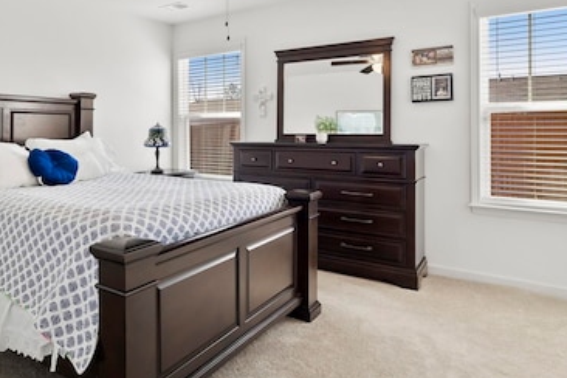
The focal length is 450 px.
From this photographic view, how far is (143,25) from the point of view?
4.90 meters

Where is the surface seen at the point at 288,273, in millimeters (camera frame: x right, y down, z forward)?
(9, 522, 2971)

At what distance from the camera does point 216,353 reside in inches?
88.2

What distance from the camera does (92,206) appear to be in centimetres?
209

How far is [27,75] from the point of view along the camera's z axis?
3.65 metres

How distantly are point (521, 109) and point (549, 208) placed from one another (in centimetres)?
78

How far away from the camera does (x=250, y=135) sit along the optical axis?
196 inches

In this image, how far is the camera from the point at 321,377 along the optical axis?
244 cm

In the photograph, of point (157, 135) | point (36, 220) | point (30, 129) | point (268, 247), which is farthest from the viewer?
point (157, 135)

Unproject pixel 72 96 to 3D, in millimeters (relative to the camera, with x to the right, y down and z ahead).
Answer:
(-2060, -890, 3992)

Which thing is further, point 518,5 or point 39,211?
point 518,5

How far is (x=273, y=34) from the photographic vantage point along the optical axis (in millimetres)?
4707

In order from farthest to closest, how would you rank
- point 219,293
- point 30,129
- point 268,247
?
point 30,129
point 268,247
point 219,293

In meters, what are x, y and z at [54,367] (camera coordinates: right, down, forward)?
(-0.96, 0.74, 1.83)

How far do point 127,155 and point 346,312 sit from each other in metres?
2.92

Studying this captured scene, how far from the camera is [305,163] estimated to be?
4186 mm

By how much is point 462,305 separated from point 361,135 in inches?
64.8

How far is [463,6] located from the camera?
12.6 ft

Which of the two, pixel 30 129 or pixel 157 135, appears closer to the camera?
pixel 30 129

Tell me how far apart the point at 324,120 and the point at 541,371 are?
253 cm

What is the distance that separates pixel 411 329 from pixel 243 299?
1199 millimetres

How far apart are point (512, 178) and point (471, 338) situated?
154 centimetres

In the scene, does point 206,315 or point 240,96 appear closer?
point 206,315
